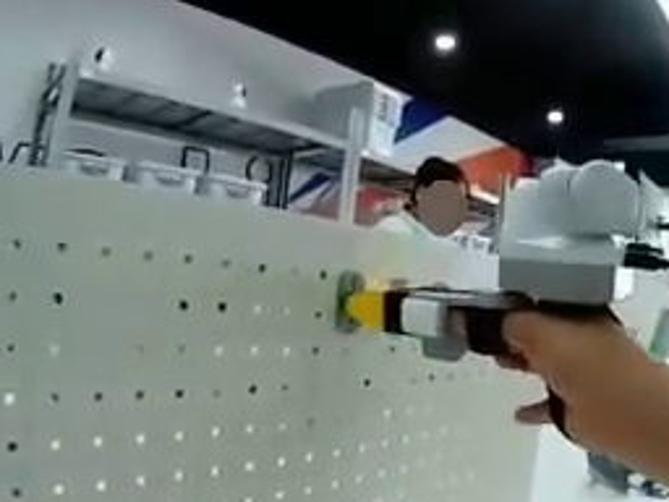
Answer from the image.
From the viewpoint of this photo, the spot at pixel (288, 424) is 363 mm away.
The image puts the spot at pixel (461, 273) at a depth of 483 mm.
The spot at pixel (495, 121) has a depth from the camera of 4767 mm.
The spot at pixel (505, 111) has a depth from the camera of 4664 mm.
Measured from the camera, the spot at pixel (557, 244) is 264 mm away.
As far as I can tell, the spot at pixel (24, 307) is 253 mm from the camera.
